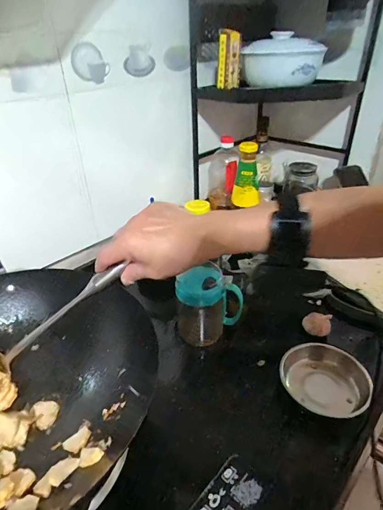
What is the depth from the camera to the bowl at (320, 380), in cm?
51.0
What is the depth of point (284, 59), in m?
0.673
